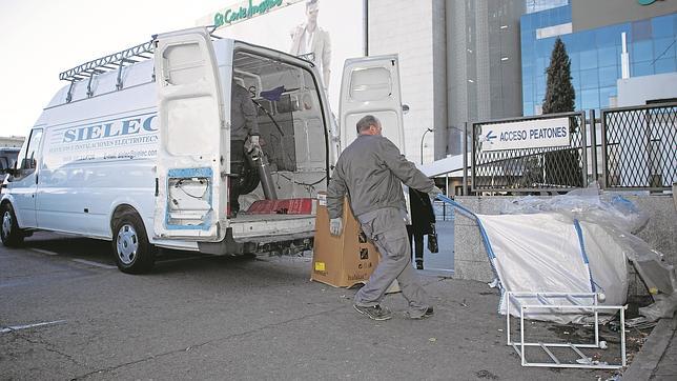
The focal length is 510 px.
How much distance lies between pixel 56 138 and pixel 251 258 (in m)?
3.51

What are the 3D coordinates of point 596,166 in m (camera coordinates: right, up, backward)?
(2.74, 0.25, -5.44)

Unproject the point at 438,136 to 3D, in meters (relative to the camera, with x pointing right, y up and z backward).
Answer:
(9.63, 5.20, -49.19)

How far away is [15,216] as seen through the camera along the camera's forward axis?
890 cm

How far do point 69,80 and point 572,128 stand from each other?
7.24 metres

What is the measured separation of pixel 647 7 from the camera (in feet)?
115

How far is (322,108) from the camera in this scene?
710 cm

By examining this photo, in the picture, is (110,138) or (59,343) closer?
(59,343)

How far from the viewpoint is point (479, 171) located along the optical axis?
6.09m

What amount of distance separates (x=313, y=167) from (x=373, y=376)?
4.55m

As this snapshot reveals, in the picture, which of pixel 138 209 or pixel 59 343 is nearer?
pixel 59 343

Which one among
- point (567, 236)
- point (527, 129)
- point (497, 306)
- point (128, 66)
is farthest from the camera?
point (128, 66)

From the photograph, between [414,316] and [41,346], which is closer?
[41,346]

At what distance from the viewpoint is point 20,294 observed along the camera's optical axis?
17.7 ft

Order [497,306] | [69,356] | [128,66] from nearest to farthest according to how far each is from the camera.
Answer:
1. [69,356]
2. [497,306]
3. [128,66]

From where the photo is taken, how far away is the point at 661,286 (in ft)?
13.7

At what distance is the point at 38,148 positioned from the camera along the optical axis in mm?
8188

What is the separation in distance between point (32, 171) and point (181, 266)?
3.28 m

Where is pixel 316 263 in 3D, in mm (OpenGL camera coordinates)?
(-248, -842, -5910)

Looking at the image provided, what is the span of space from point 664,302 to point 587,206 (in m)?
1.01

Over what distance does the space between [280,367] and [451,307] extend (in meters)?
2.13

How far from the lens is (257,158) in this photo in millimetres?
6973

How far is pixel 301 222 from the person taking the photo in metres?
6.16
